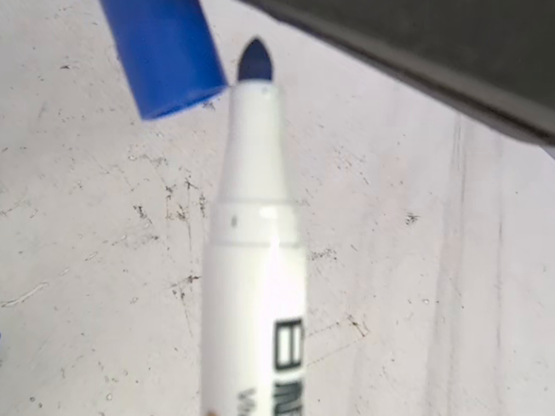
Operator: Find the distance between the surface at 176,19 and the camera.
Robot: 3.2 in
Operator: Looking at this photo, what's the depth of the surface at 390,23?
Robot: 2.5 in
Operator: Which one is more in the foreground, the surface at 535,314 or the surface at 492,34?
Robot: The surface at 492,34
